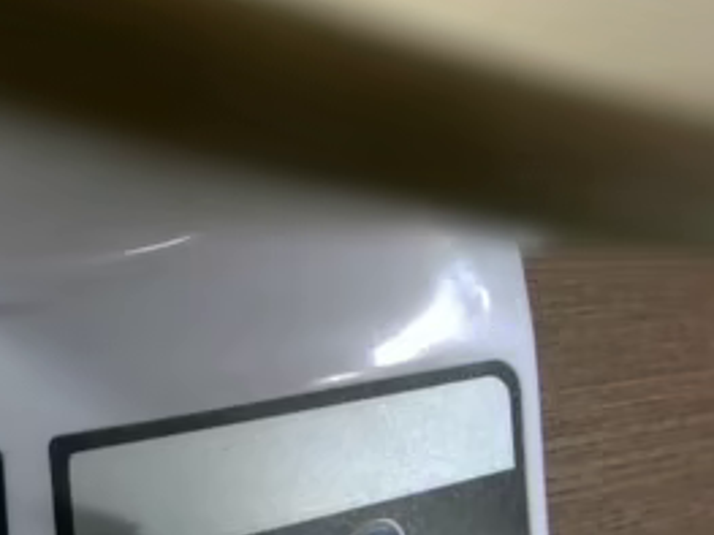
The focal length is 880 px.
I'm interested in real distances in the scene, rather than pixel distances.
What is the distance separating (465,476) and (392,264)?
0.030 meters

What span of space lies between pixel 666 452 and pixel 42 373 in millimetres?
131

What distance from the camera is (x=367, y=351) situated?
11.5 cm

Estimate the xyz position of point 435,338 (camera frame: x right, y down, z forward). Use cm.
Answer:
(1.0, 1.0, 12.2)

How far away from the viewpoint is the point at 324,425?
110 millimetres

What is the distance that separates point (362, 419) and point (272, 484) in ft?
0.049

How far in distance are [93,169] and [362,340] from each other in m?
0.040

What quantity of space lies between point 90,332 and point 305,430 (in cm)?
3.0

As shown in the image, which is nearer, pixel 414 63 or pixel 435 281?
pixel 435 281

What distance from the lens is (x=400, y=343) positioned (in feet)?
0.389

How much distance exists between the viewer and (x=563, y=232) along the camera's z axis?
174 millimetres

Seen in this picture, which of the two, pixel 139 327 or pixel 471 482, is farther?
pixel 471 482

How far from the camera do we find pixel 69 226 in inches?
3.70

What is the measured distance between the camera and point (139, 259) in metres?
0.098

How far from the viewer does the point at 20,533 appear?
0.085 metres

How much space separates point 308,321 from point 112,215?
0.028 meters

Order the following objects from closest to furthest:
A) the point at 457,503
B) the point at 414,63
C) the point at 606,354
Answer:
the point at 457,503
the point at 414,63
the point at 606,354

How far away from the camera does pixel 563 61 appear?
0.587ft

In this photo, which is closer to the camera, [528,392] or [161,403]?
[161,403]

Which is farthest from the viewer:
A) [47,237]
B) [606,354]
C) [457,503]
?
[606,354]

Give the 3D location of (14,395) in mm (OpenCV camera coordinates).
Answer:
(-35, 13, 86)

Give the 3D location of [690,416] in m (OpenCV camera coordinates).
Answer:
(0.063, 0.029, 0.186)

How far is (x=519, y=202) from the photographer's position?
0.551 ft
